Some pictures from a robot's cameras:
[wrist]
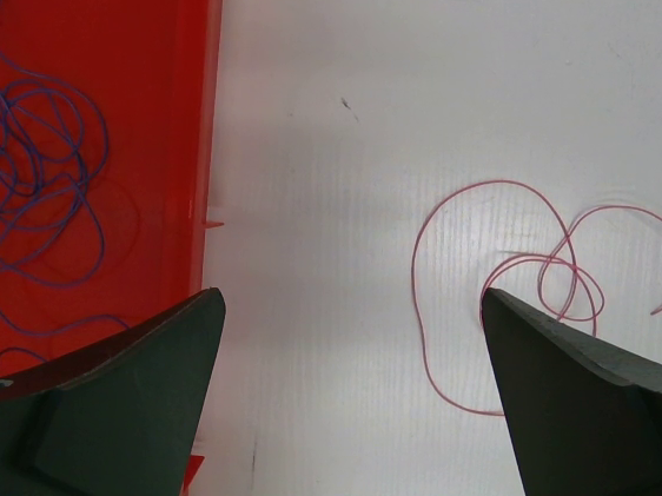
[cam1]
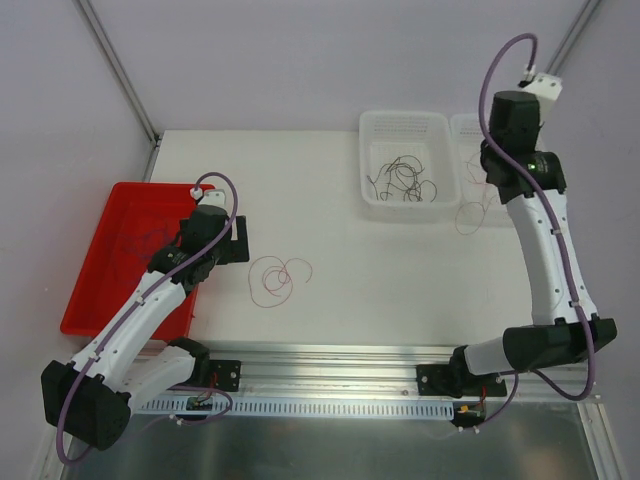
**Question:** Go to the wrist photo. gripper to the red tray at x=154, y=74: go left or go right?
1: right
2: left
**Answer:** 2

